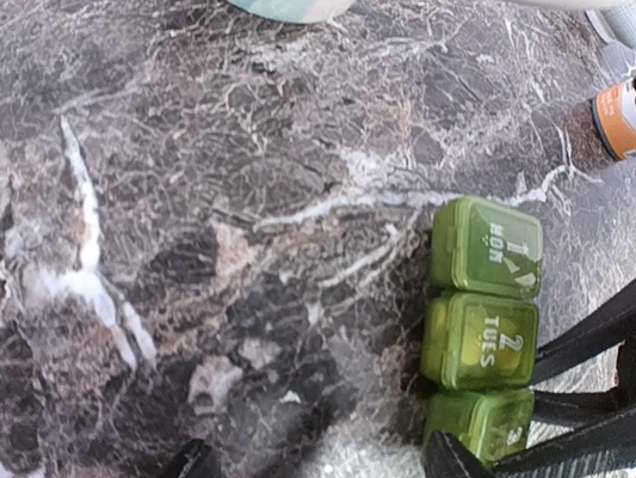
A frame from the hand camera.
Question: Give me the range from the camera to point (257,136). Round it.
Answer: 12 centimeters.

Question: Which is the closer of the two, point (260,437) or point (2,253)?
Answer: Point (2,253).

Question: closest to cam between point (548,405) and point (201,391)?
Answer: Point (201,391).

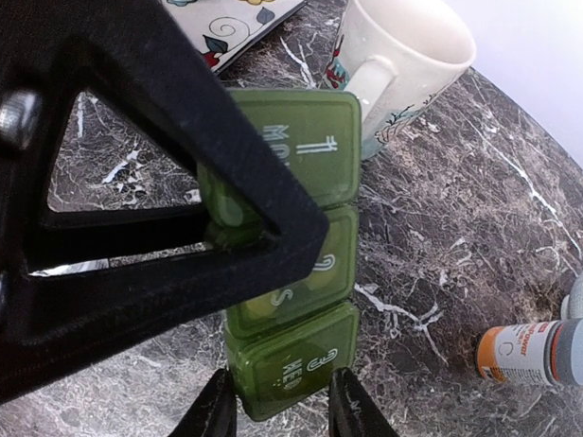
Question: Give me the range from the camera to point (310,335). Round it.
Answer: 8 centimeters.

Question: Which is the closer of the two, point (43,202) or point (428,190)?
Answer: Point (43,202).

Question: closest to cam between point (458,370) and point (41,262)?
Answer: Point (41,262).

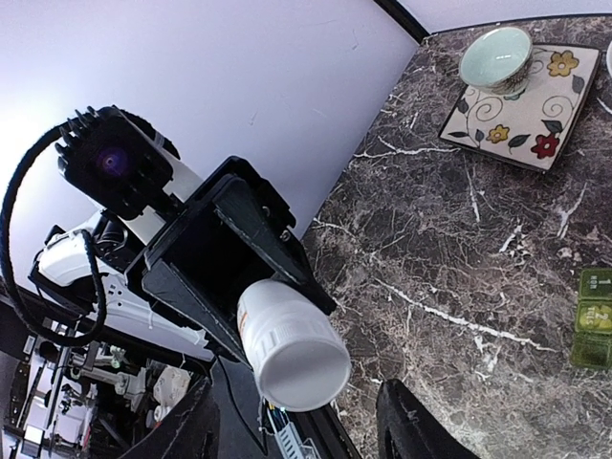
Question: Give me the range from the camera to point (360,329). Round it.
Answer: 45 centimeters.

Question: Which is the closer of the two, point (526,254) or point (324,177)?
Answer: Point (526,254).

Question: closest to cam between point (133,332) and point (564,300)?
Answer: Point (564,300).

